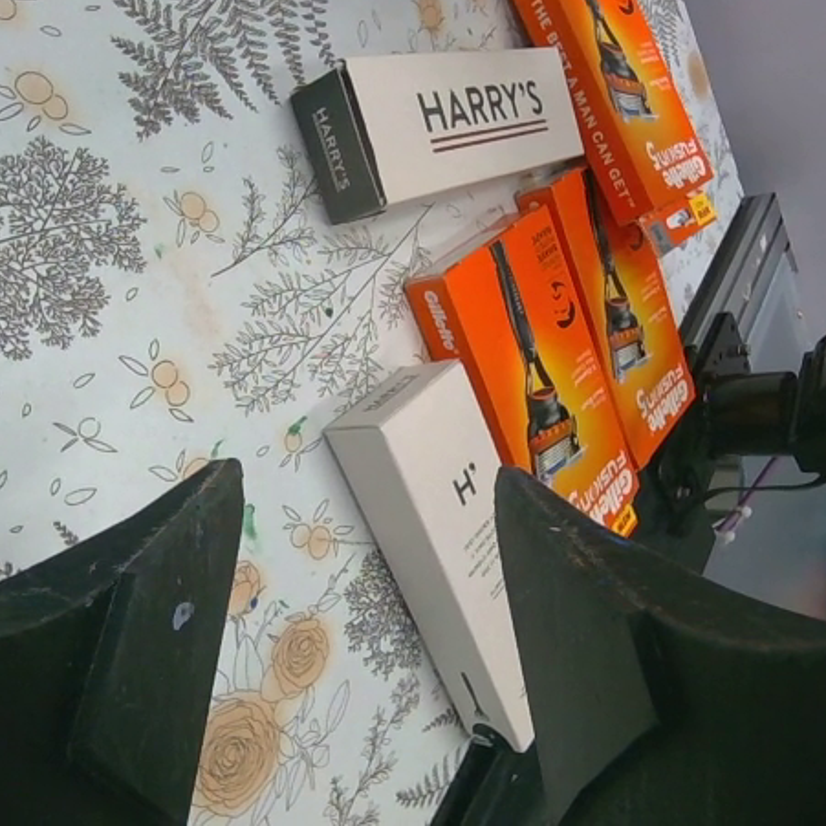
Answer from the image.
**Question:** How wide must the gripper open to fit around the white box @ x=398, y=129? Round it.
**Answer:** Close to 2 in.

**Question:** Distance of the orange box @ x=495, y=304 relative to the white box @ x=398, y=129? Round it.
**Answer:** Straight line: 4 in.

